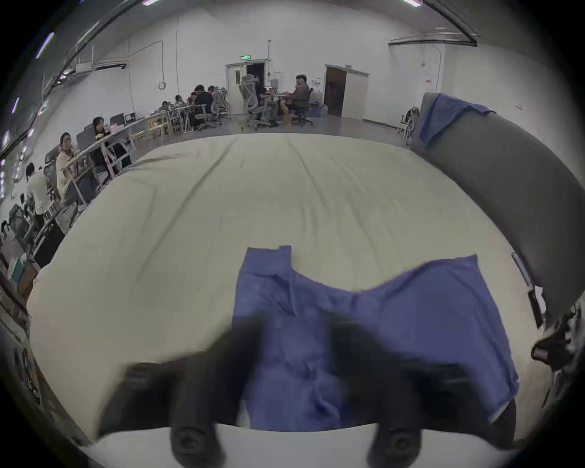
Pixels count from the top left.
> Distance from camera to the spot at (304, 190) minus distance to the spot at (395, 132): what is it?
approximately -462.6 cm
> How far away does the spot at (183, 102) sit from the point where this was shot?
approximately 326.7 cm
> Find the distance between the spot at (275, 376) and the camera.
approximately 12.6 cm
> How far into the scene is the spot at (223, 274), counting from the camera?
approximately 27.9 cm
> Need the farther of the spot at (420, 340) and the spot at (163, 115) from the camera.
the spot at (163, 115)
